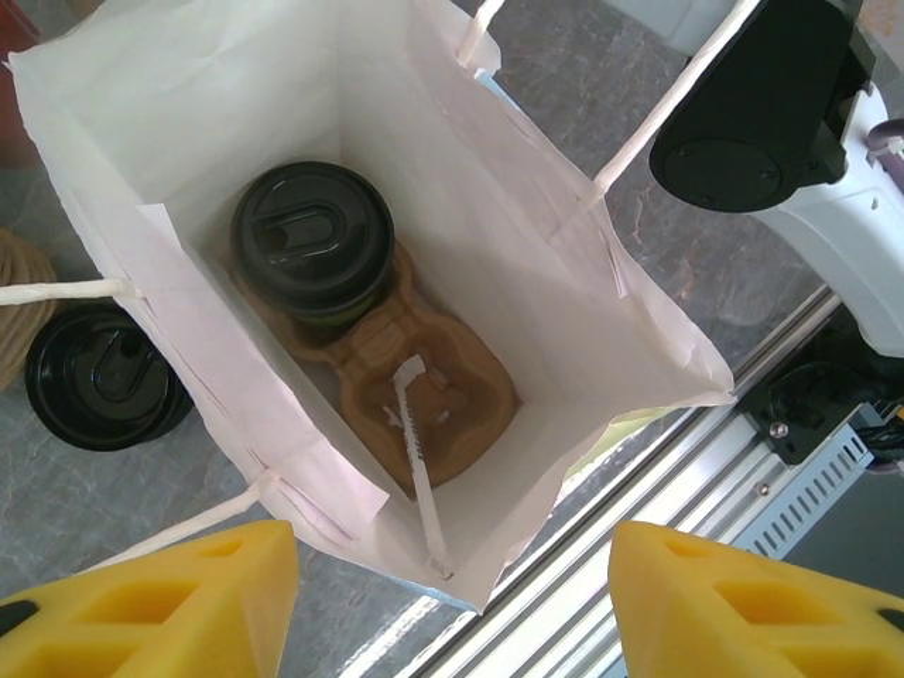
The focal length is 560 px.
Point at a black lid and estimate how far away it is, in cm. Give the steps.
Position in the image: (105, 391)
Edges: (50, 322), (143, 441)
Size in pixels = sqrt((143 - 50)**2 + (441 - 322)**2) = 151 px
Physical size ~ 8.9 cm
Depth = focal length * physical size / size in pixels = 560 * 8.9 / 151 = 33.0 cm
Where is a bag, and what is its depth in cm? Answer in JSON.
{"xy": [167, 102], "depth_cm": 21.0}
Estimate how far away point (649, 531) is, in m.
0.084
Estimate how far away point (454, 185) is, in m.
0.269
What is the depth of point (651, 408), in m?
0.169
